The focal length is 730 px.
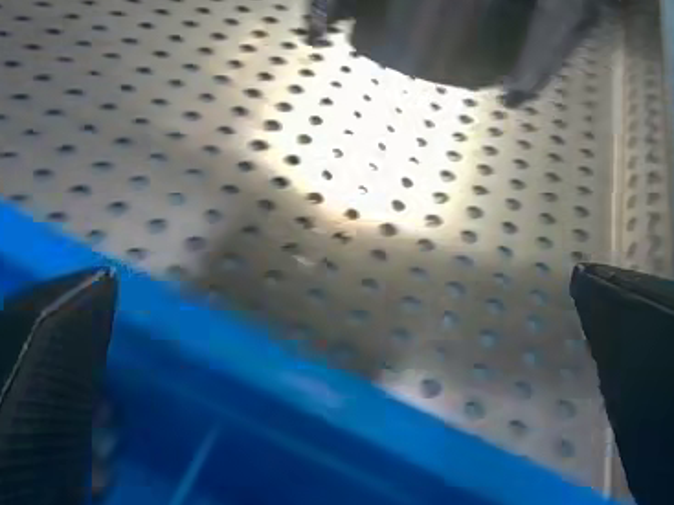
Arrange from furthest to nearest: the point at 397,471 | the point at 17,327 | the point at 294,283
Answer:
1. the point at 294,283
2. the point at 397,471
3. the point at 17,327

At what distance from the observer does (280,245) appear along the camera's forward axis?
26.4cm

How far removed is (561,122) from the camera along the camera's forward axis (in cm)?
37.6

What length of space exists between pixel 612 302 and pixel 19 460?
73 millimetres

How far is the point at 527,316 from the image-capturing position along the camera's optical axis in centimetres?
27.6

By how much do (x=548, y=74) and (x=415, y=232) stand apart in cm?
13.7

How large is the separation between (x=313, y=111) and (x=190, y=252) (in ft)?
0.349

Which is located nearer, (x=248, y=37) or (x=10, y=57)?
(x=10, y=57)

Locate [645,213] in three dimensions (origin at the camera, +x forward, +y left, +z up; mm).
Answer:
(316, -129, 16)

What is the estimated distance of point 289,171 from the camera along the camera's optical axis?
29.2 cm

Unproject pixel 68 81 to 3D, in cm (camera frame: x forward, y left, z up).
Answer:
(29.0, 11.2, 7.1)

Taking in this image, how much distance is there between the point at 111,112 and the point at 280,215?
83 millimetres

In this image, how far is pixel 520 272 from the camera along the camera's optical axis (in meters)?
0.290

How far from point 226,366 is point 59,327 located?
6.9 cm

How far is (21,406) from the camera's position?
6.9 cm

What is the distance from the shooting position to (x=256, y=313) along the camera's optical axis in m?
0.240

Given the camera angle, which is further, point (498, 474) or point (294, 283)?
point (294, 283)

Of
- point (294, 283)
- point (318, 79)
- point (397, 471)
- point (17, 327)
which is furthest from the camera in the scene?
point (318, 79)

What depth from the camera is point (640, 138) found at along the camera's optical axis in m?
0.361

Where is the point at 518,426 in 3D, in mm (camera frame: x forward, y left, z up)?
(241, -58, -56)

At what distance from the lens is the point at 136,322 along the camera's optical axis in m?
0.147

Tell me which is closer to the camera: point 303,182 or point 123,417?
point 123,417

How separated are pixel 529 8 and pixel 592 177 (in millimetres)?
201
